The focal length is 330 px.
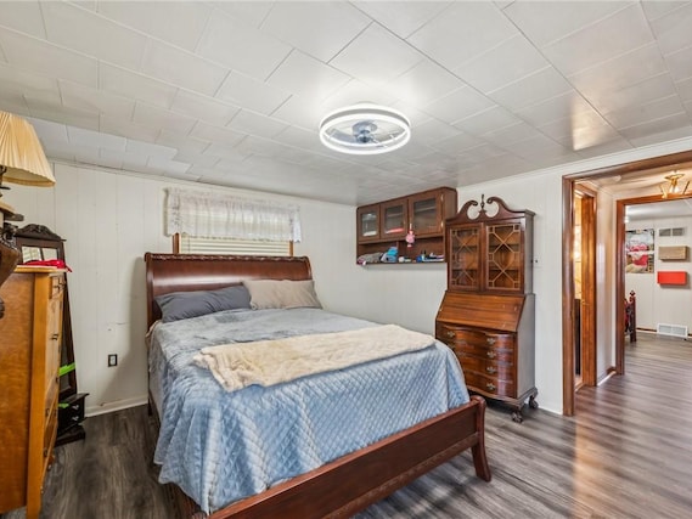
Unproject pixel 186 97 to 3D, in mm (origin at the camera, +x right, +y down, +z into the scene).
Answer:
(-876, -891, 1820)

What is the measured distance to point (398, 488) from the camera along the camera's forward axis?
1.66 metres

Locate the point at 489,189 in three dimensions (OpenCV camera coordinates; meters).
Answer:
(1.57, -0.77, 3.58)

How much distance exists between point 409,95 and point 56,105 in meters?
2.01

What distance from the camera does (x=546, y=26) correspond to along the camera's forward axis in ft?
4.16

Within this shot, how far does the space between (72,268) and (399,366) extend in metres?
2.98

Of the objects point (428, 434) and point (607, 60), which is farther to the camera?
point (428, 434)

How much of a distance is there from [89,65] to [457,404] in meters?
2.65

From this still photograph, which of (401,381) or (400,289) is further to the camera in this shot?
(400,289)

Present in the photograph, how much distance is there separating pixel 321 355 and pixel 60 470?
195 cm

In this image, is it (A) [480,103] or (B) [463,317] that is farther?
(B) [463,317]

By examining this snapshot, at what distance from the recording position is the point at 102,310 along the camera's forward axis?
307cm

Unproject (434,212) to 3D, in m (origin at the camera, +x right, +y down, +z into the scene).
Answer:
(1.07, -0.57, 3.92)

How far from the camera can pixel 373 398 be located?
5.57 feet

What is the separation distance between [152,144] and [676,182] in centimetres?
479

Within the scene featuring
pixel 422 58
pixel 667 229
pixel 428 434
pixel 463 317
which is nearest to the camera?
pixel 422 58

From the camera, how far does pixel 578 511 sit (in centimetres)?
175

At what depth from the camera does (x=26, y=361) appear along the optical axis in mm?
1605

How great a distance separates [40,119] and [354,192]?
9.28 ft

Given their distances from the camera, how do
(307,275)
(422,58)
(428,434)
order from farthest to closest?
(307,275) → (428,434) → (422,58)

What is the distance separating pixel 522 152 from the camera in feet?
8.71

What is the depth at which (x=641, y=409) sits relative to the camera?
301 centimetres

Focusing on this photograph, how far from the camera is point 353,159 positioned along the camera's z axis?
287cm
